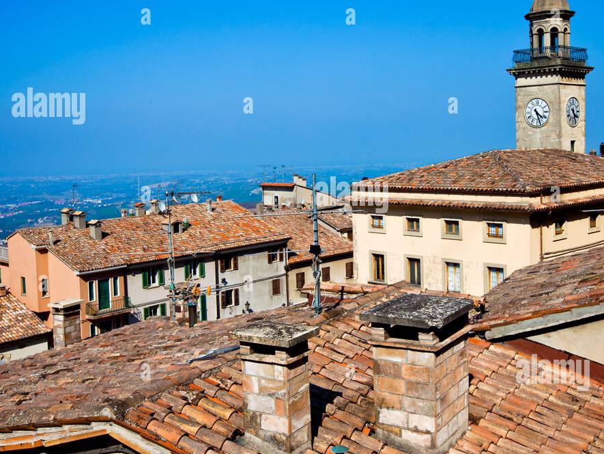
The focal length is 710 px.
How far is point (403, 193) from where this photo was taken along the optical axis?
30.7 m

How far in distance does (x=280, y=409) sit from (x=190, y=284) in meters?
32.1

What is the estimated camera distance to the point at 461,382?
268 inches

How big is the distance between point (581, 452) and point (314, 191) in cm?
1102

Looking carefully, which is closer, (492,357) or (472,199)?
(492,357)

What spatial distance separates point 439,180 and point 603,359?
21.5 metres

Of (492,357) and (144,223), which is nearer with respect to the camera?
(492,357)

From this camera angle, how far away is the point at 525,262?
26406 mm

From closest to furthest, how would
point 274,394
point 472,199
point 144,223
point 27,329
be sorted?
point 274,394 < point 472,199 < point 27,329 < point 144,223

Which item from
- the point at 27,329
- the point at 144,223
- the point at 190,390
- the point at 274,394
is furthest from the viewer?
the point at 144,223

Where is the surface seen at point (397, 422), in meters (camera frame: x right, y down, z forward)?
(0.88, 1.80, 6.47)

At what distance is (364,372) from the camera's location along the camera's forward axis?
8.14 m

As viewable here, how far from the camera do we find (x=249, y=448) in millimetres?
6298

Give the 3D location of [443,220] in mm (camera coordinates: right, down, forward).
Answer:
(5917, -270, 29172)

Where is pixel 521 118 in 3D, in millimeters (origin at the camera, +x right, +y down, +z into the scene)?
(11923, -5894, 37820)

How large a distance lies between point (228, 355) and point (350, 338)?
1596 millimetres

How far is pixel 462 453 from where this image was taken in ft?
21.5

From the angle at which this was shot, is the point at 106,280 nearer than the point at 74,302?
No

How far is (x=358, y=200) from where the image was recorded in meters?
32.0

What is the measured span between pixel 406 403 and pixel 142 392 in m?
2.69

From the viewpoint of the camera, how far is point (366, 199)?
31859 mm

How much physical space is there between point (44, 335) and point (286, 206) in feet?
87.9

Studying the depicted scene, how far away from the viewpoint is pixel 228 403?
7139 millimetres
